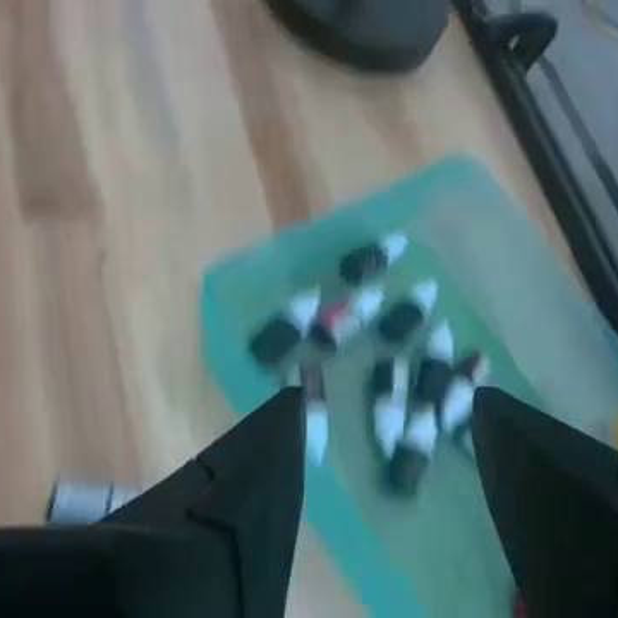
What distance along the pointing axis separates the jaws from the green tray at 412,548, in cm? 12.3 cm
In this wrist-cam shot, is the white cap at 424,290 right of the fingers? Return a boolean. true
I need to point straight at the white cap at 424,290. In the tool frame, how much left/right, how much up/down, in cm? 4.1 cm right, 4.9 cm down
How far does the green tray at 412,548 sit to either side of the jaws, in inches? 1.1 in right
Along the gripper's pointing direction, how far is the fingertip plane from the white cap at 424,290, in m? 0.218 m
